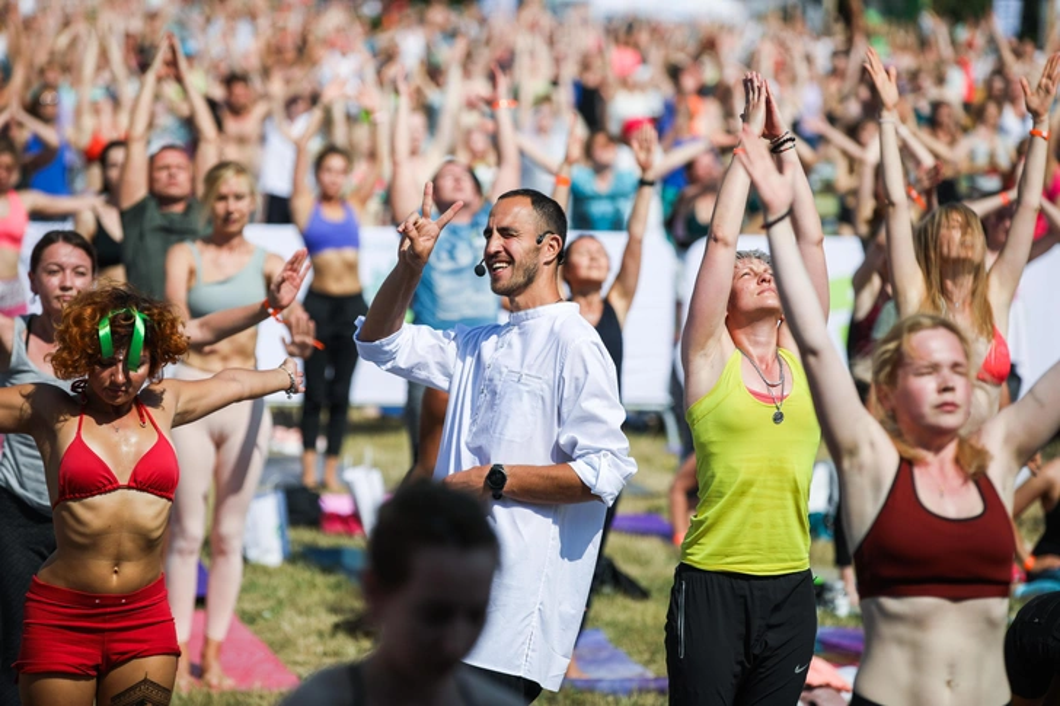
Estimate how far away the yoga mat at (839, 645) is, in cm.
1373.4
